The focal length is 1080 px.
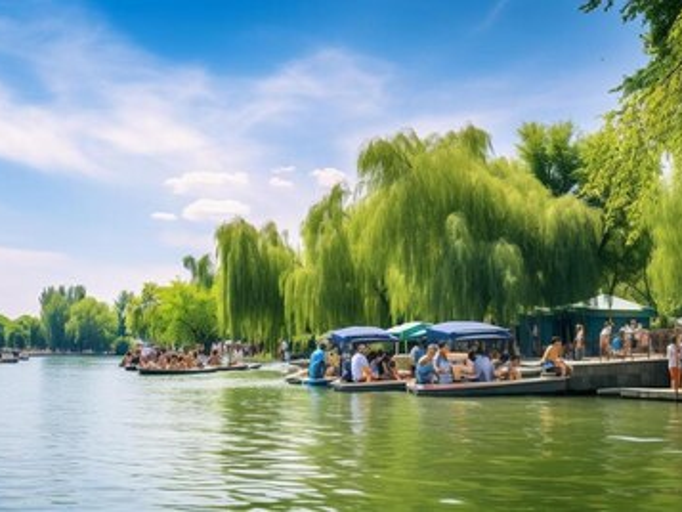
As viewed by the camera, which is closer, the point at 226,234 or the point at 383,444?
the point at 383,444

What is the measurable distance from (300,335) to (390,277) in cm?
1595

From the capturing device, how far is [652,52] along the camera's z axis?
2036 cm

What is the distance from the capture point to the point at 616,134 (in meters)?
16.8

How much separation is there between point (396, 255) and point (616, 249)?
10.9 m

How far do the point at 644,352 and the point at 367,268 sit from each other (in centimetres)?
1142

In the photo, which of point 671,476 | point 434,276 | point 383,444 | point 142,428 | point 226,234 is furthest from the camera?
point 226,234

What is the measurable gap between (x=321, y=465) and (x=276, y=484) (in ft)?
6.17

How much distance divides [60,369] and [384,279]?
133ft

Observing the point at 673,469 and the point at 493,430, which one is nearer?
the point at 673,469

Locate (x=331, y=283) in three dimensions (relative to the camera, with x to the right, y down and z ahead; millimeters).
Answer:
(-429, 1222, 47609)

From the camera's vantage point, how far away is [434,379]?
3154 centimetres

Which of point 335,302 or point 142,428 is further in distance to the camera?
point 335,302

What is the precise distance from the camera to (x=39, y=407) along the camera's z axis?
91.7ft

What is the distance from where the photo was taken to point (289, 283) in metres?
51.8

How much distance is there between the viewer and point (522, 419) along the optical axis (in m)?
22.0

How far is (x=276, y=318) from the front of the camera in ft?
189

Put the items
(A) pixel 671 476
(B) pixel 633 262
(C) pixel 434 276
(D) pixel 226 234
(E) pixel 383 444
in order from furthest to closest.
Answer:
(D) pixel 226 234 → (B) pixel 633 262 → (C) pixel 434 276 → (E) pixel 383 444 → (A) pixel 671 476

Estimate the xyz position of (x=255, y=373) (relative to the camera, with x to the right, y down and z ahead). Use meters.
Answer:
(-4.39, 5.99, 54.87)

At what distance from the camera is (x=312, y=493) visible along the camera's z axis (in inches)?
457

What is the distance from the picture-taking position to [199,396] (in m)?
32.7

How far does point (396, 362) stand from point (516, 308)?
4696 millimetres

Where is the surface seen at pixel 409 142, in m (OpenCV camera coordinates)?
(2.65, -4.39, 41.89)
